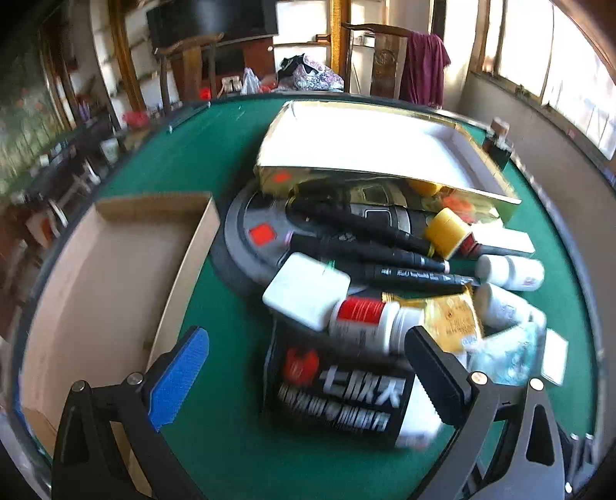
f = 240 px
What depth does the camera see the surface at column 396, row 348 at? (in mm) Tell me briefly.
118 mm from the camera.

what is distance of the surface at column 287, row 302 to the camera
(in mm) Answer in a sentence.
It's roughly 152 mm from the lens.

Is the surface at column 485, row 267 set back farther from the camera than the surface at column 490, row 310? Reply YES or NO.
YES.

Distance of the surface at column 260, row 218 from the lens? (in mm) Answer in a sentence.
Its depth is about 225 mm.

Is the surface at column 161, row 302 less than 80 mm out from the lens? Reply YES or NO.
NO.

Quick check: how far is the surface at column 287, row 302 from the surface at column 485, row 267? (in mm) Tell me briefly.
173 mm

